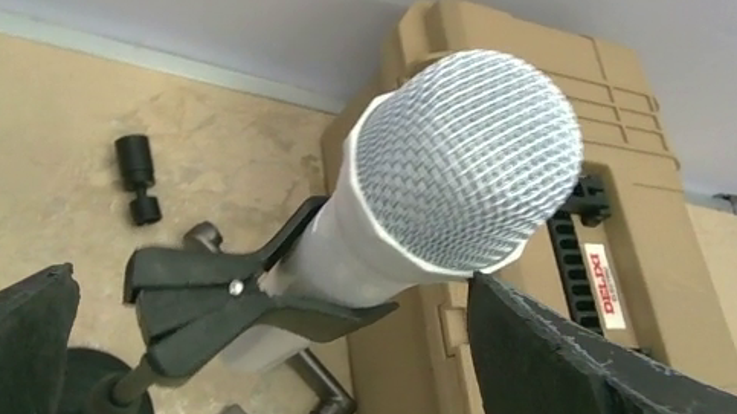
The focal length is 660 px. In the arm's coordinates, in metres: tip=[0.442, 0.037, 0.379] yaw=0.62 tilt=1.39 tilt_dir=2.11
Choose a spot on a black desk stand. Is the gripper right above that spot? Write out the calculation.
Black desk stand: pixel (191, 289)
Going straight down, the gripper lands at: (197, 348)
Error right in the picture ≈ -0.003 m
Error up in the picture ≈ 0.018 m
Picture right, in the arm's axes = (cos(yaw), sin(yaw)) = (cos(0.62), sin(0.62)) = (0.814, 0.581)
Picture up, in the arm's axes = (-sin(yaw), cos(yaw)) = (-0.581, 0.814)
Move = error right × picture right + error up × picture up = -0.003 × (0.814, 0.581) + 0.018 × (-0.581, 0.814) = (-0.013, 0.013) m
New position = tip + move = (0.442, 0.037) + (-0.013, 0.013) = (0.429, 0.050) m
Distance to move = √((-0.013)² + 0.013²) = 0.018 m
Lined up (within 0.02 m)? 0.018 < 0.02, so yes
